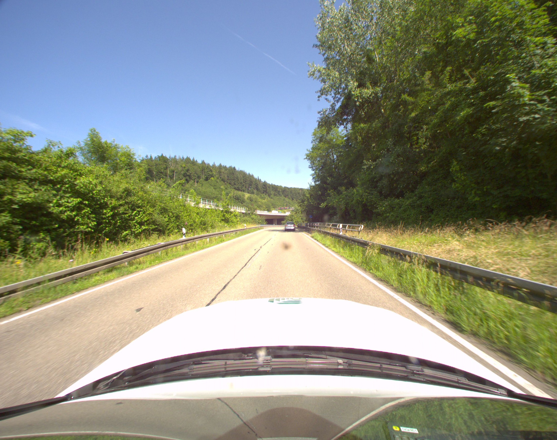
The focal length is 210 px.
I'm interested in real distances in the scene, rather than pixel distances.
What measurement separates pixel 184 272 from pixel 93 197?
6351mm

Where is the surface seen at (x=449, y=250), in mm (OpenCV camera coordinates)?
(5128, 966, 6417)

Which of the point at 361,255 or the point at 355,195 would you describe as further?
the point at 355,195

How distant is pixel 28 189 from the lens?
552 centimetres

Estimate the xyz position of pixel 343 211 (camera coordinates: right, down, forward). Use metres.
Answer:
(6.53, -0.78, 22.39)

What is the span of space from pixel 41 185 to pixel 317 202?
32.1 m

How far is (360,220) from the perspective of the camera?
19.9 meters

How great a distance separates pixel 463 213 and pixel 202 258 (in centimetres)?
1324

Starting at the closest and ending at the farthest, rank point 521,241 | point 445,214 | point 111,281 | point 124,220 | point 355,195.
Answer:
point 521,241, point 111,281, point 124,220, point 445,214, point 355,195

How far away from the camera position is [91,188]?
303 inches

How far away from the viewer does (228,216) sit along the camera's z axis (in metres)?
32.8

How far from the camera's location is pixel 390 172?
16434 millimetres

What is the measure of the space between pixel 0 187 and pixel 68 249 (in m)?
2.60

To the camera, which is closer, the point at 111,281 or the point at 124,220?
the point at 111,281

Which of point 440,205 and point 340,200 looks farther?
point 340,200

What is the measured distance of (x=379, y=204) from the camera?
17.0m

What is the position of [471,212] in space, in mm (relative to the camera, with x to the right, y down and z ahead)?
(9649, -312, 10645)

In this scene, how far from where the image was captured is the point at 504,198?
829 centimetres

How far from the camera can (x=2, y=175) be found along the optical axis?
547 centimetres

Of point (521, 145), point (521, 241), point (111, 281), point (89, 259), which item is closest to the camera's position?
point (521, 241)

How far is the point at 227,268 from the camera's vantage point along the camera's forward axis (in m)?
6.87

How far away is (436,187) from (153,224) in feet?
59.1

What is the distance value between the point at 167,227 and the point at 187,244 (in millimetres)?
3917
